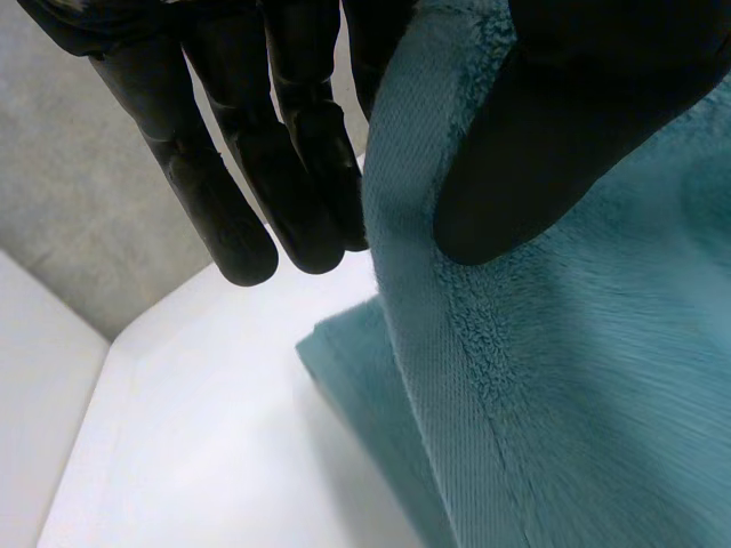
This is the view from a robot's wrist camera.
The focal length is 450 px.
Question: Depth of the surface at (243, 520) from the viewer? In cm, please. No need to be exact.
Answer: ~24 centimetres

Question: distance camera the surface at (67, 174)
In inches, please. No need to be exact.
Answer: ~22 inches

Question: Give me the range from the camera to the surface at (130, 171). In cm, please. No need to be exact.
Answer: ~58 centimetres

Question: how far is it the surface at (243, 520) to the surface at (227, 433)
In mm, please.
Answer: ~79 millimetres

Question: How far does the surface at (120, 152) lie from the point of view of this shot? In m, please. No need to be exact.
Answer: ~0.57 metres

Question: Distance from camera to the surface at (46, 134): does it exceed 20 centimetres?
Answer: Yes

